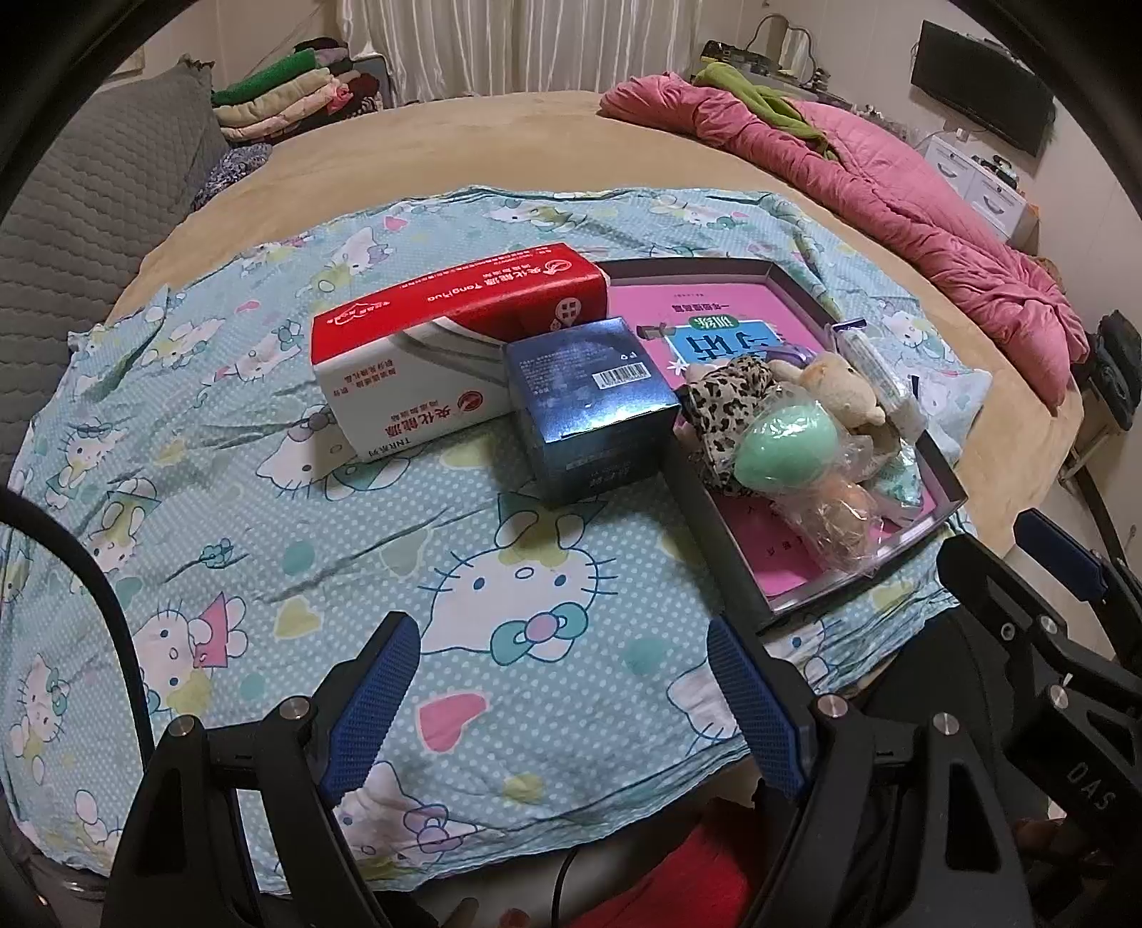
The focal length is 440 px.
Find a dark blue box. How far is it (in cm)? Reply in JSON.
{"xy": [597, 410], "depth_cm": 20.8}
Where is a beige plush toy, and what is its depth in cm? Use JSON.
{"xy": [830, 378], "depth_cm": 21.1}
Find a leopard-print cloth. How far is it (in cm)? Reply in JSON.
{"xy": [723, 400], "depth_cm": 21.3}
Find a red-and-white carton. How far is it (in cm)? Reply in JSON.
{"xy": [410, 359], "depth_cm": 21.8}
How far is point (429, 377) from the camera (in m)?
0.23
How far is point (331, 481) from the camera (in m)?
0.25
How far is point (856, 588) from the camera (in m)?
0.22
